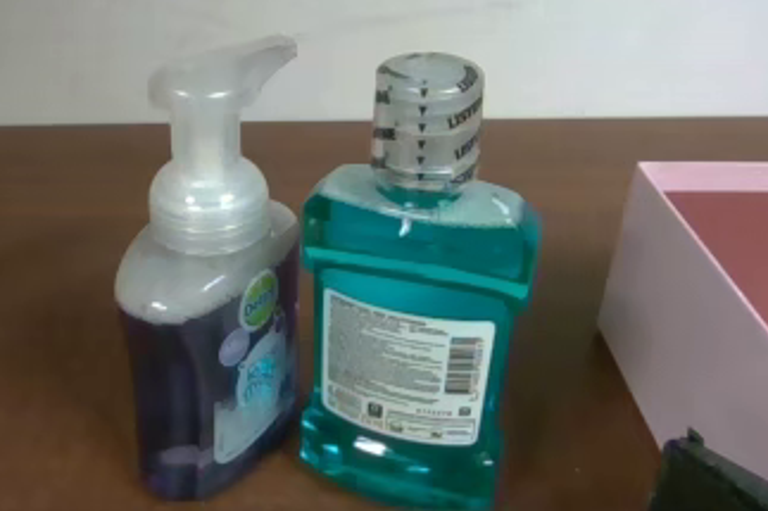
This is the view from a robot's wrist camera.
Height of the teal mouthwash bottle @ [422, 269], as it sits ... 6.8 inches.
